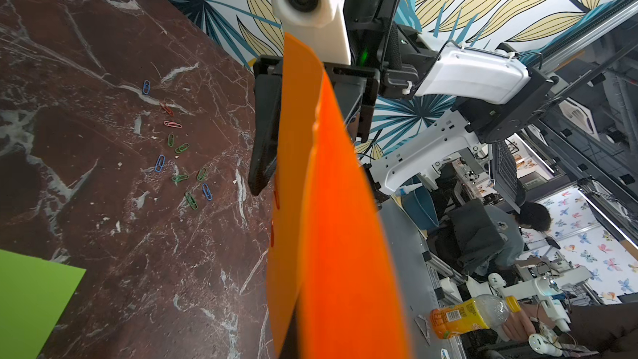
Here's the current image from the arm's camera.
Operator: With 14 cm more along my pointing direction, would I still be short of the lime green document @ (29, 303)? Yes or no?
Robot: No.
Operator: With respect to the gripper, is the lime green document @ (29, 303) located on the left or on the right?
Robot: Left.
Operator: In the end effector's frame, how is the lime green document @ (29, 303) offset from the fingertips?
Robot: Left by 23.9 cm, then down by 11.2 cm, then forward by 6.7 cm.
